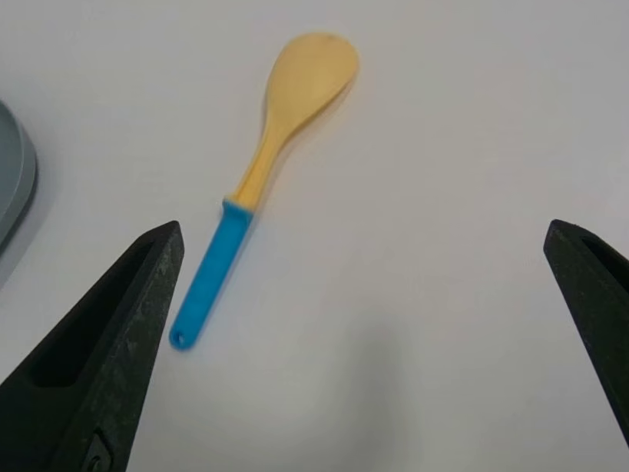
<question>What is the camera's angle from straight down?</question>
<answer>18°</answer>
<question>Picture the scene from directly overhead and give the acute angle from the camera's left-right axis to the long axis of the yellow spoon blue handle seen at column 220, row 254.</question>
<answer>64°</answer>
